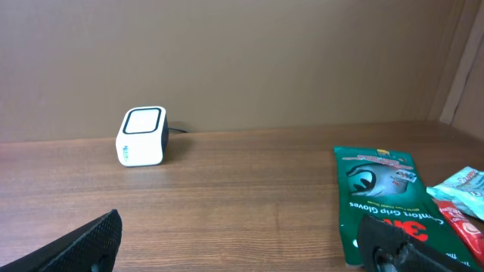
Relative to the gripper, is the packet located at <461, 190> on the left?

Nope.

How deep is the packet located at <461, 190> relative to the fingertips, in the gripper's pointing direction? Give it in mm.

210 mm or so.

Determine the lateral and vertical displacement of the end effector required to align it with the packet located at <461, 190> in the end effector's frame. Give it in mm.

Move 312 mm to the right and 141 mm down.

